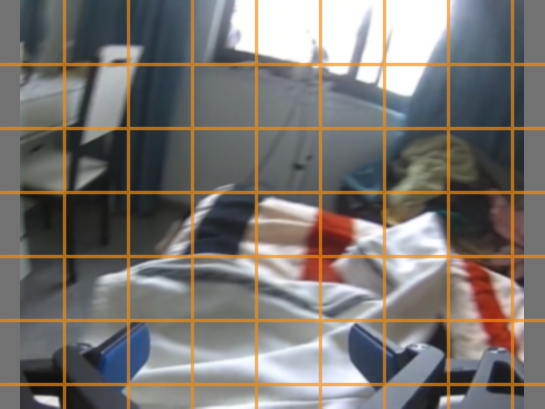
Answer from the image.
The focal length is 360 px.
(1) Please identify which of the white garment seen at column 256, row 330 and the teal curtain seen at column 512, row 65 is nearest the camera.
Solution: white garment
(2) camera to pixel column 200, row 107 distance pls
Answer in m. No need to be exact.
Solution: 2.0
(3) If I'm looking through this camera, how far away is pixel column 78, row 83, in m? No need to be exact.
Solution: 1.3
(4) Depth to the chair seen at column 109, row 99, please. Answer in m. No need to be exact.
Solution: 1.3
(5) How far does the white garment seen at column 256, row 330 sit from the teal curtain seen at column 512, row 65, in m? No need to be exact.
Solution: 2.0
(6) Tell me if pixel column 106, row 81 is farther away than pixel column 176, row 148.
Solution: no
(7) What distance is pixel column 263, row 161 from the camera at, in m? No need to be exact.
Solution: 2.1
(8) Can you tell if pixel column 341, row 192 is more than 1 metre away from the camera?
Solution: yes
